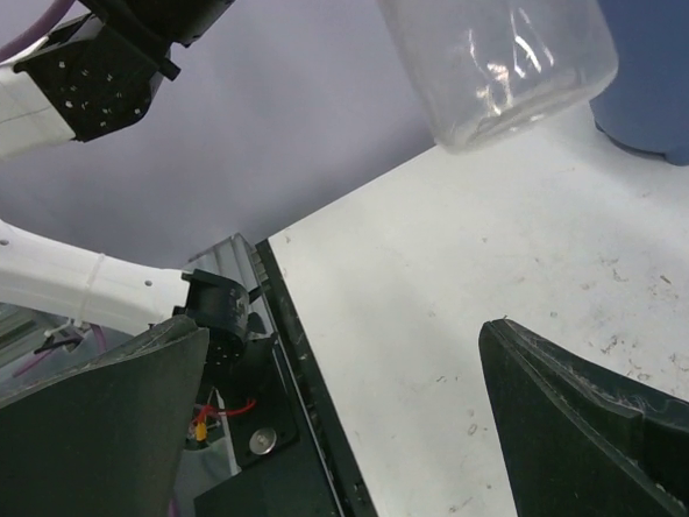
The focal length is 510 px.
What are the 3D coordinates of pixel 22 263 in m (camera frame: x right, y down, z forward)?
(-0.272, 0.005, 0.427)

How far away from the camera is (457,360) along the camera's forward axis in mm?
506

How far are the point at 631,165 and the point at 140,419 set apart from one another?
645 mm

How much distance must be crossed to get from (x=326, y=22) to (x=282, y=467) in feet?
1.784

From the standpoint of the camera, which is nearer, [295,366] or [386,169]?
[295,366]

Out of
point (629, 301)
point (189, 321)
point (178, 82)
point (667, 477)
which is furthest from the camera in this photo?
point (178, 82)

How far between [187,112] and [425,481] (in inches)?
20.94

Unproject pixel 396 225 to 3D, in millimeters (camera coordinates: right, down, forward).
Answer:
(71, -45, 686)

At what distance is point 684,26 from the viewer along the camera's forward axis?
17.74 inches

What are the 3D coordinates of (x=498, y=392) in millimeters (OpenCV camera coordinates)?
(41, 36, 133)

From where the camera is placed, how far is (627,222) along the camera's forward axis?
0.545 m

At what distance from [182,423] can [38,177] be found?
652mm

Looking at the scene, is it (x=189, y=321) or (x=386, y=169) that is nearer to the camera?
(x=189, y=321)

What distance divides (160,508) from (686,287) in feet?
1.669

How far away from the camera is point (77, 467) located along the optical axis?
0.264 feet

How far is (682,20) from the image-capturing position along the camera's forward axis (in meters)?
0.448

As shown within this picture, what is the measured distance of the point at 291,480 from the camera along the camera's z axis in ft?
1.576

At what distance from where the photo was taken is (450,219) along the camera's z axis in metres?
0.654

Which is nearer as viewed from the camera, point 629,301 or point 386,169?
point 629,301

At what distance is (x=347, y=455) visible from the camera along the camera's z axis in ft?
1.592

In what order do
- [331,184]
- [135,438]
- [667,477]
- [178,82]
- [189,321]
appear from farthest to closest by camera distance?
[331,184] > [178,82] > [189,321] > [135,438] > [667,477]

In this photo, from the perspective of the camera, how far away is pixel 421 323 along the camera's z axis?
0.556m

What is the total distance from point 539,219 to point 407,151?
0.288 m
